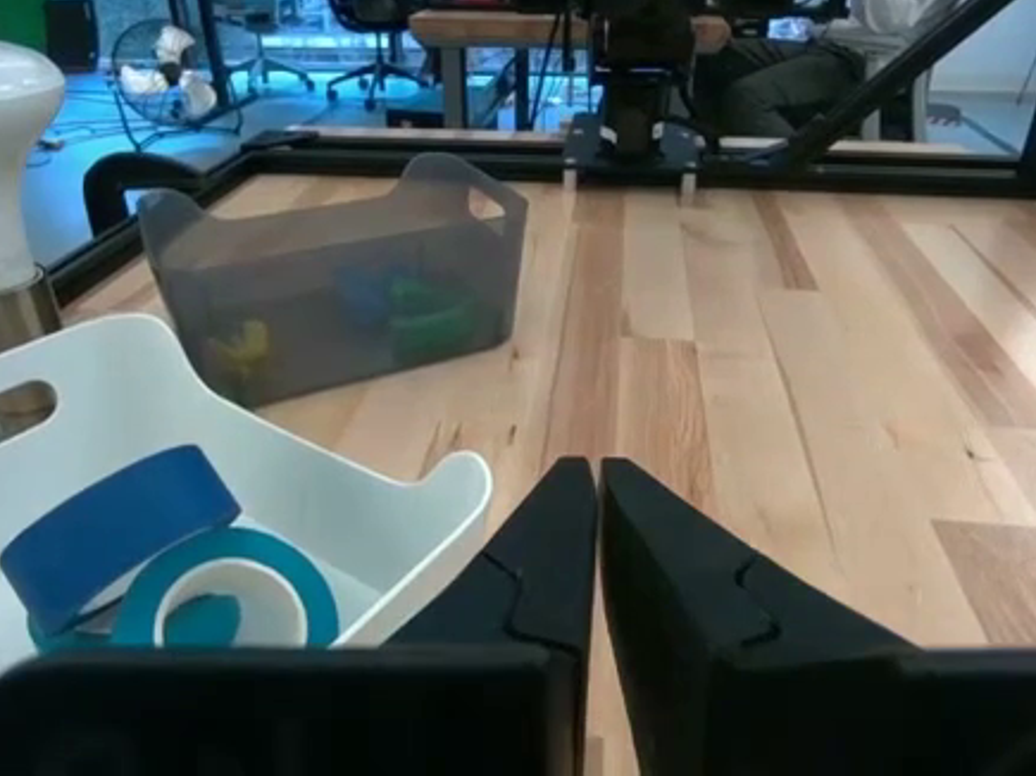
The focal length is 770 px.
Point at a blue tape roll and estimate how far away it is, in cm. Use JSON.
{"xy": [165, 501], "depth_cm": 22.5}
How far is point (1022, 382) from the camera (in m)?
0.417
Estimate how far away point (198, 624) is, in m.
0.221
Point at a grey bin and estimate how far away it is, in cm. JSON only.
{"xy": [322, 296], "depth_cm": 37.8}
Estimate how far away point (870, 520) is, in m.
0.322
